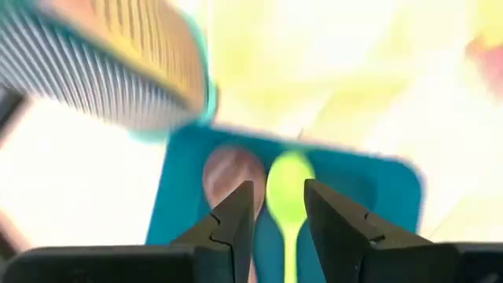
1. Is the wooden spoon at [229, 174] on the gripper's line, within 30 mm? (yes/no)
No.
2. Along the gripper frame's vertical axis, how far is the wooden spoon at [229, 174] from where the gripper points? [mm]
down 51
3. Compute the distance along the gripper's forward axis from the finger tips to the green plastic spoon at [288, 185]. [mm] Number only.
105
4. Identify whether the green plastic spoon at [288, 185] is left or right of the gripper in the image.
right
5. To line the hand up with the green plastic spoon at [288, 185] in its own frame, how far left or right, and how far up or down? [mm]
right 21, then down 57
